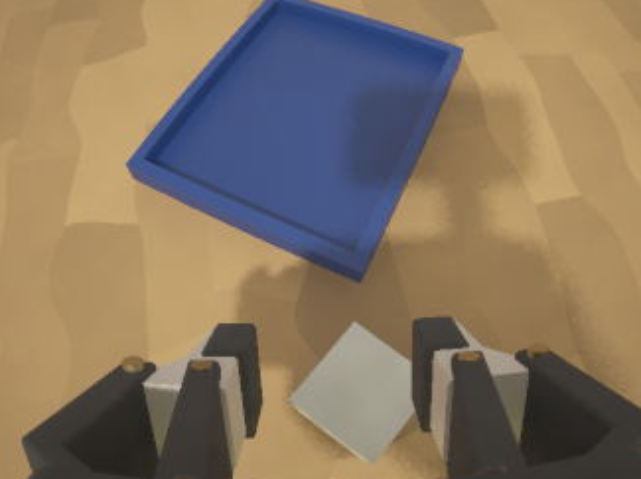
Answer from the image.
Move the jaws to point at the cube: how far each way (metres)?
right: 0.007 metres / down: 0.019 metres
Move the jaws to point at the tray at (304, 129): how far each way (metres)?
left: 0.012 metres / up: 0.059 metres
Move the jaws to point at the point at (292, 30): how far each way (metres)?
left: 0.021 metres / up: 0.114 metres
